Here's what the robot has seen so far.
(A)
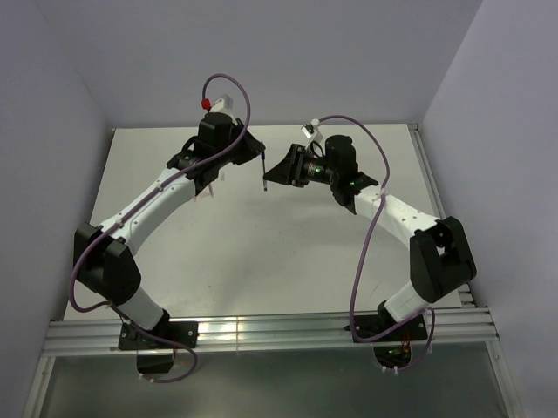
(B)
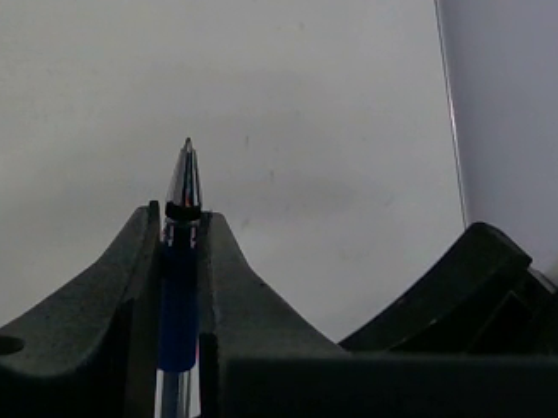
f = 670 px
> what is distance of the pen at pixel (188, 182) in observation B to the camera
In camera coordinates, the pen at pixel (188, 182) in observation B has a depth of 14.7 centimetres.
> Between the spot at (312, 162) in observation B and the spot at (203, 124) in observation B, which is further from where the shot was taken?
Looking at the spot at (203, 124) in observation B and the spot at (312, 162) in observation B, the one further back is the spot at (312, 162) in observation B.
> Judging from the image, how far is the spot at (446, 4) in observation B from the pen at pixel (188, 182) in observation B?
The Euclidean distance from the spot at (446, 4) in observation B to the pen at pixel (188, 182) in observation B measures 69.4 centimetres.
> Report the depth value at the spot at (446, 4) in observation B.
From the look of it, the spot at (446, 4) in observation B is 76.6 centimetres from the camera.
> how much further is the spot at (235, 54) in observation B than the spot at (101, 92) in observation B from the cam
The spot at (235, 54) in observation B sits deeper in the scene than the spot at (101, 92) in observation B, by 8.4 centimetres.
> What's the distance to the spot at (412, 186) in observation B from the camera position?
The range from the camera to the spot at (412, 186) in observation B is 66.0 centimetres.
